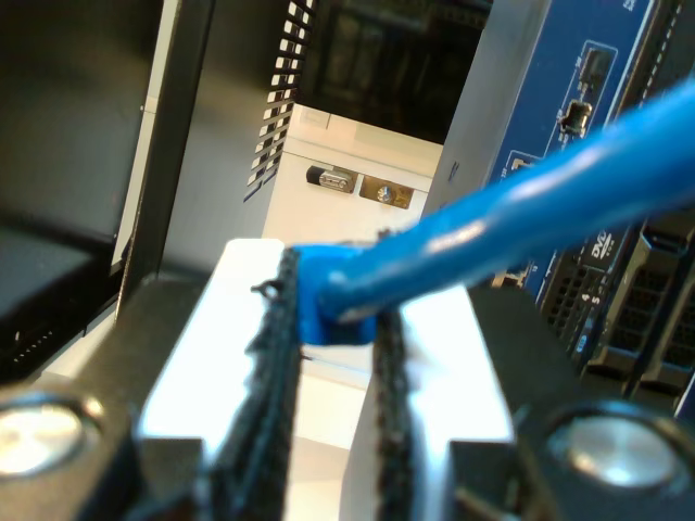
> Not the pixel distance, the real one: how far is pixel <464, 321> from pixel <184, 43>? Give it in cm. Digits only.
27
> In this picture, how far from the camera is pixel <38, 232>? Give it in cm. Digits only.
65
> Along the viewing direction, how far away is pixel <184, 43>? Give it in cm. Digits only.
31
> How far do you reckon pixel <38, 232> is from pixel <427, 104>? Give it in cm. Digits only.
212
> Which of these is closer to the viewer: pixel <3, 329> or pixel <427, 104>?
pixel <3, 329>
